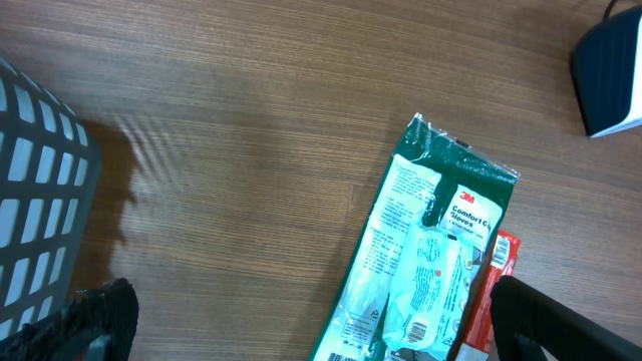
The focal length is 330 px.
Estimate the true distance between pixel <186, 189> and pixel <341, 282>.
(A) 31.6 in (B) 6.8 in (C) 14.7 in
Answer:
B
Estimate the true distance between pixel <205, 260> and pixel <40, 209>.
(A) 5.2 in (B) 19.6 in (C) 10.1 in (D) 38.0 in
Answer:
A
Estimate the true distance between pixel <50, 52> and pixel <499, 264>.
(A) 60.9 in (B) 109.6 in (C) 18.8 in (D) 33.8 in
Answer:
C
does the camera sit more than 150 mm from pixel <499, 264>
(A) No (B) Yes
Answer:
B
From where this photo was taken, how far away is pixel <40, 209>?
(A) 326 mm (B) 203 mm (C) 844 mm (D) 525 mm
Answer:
B
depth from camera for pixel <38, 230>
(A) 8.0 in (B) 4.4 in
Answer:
A
